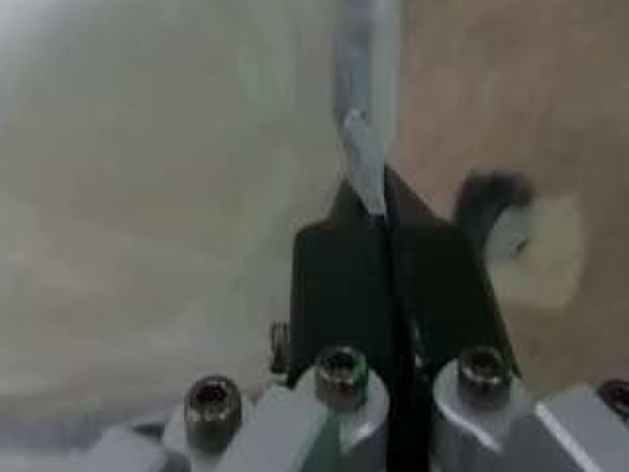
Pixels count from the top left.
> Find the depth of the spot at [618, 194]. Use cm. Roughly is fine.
About 42 centimeters.
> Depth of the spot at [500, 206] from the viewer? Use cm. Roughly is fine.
About 47 centimeters.
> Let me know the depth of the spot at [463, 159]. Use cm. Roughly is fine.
About 50 centimeters.
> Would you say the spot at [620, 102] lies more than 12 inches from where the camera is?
Yes.
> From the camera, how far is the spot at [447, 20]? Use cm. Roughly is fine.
About 58 centimeters.
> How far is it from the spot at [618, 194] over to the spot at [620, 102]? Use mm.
About 60 millimeters.
